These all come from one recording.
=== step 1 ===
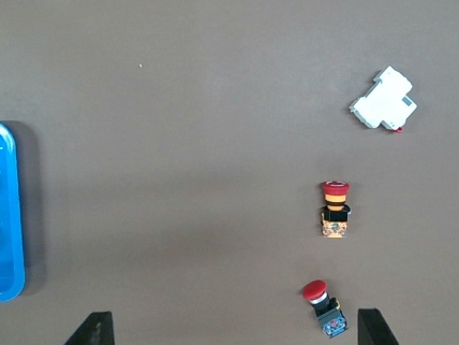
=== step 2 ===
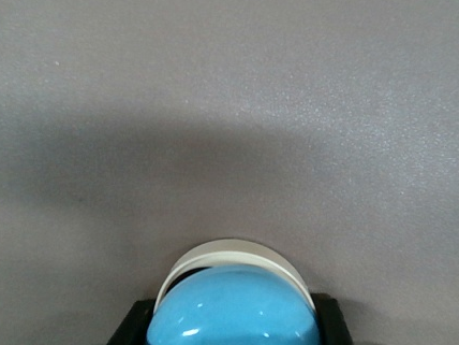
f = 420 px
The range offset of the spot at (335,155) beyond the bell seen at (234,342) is 31 mm.
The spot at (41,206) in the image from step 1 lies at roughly 644 mm from the camera.
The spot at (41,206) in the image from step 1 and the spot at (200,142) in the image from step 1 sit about 259 mm from each other.
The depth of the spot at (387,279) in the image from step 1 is 609 mm.
